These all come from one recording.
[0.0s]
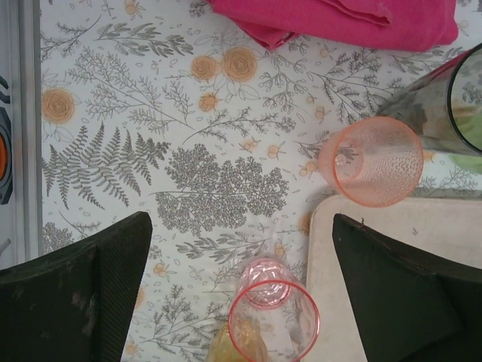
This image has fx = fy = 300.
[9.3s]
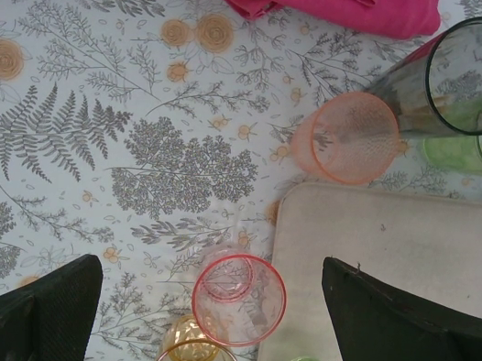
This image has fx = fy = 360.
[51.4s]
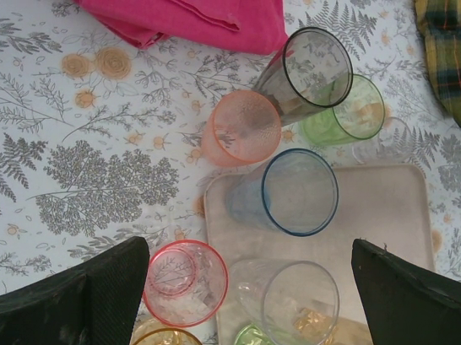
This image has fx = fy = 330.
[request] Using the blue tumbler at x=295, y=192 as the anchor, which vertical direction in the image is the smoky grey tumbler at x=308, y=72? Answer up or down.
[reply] up
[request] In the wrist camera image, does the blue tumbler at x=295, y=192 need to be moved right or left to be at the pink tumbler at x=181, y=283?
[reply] left
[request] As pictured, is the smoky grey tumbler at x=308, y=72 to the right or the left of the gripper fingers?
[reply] right
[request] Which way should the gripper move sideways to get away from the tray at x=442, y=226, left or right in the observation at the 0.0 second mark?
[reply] left
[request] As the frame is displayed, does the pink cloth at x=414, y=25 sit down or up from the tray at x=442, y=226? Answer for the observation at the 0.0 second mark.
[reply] up
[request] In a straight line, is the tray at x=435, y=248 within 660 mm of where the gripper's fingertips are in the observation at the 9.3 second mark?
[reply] yep
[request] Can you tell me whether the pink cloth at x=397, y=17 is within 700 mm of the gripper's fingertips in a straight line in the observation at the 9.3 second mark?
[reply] yep
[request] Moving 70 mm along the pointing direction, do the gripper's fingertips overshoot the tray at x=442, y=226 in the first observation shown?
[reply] nope
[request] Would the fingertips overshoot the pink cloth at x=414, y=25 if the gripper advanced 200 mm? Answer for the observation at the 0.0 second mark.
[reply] nope
